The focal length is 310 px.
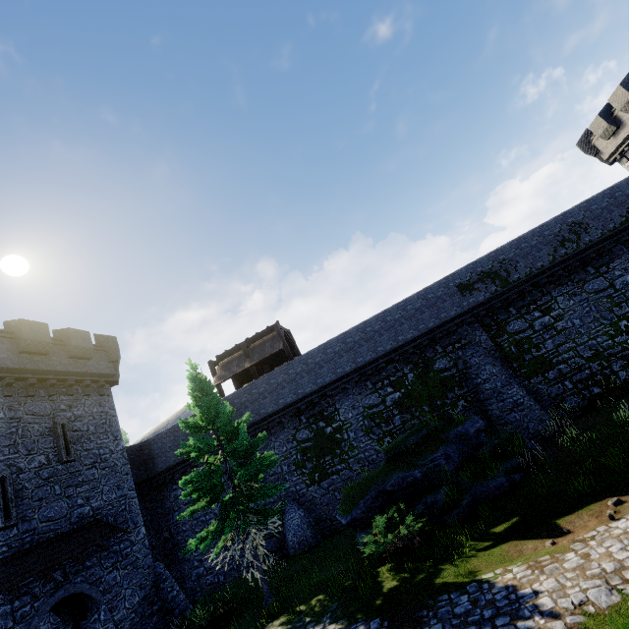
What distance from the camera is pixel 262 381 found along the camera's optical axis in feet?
72.2

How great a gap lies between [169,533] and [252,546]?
41.2 ft

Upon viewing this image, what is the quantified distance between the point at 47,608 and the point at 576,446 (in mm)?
22199

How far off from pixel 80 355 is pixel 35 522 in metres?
8.57

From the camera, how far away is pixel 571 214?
19.4 m

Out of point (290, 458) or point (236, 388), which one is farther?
point (236, 388)

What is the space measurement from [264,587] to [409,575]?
6.31 meters

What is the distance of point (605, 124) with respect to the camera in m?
24.3

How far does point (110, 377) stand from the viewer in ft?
67.1

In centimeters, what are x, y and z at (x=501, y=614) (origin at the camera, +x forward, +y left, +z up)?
(685, -408, -654)

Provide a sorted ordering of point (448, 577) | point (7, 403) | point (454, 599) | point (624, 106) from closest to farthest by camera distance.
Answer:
point (454, 599)
point (448, 577)
point (7, 403)
point (624, 106)

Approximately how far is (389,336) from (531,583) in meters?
14.1

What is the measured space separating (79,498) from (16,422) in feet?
15.5

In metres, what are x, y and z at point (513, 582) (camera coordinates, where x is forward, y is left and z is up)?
(7.58, -4.80, -6.45)

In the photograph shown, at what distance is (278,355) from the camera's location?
26.0 metres

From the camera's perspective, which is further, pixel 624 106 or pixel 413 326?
pixel 624 106

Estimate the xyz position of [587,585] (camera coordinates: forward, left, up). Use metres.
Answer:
(6.55, -5.68, -5.64)

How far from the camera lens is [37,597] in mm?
12336

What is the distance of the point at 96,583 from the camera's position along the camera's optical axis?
1434 cm

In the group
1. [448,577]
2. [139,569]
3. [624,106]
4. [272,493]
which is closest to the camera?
[448,577]

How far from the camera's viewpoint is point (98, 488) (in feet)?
54.3

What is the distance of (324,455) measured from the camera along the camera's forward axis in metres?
20.3
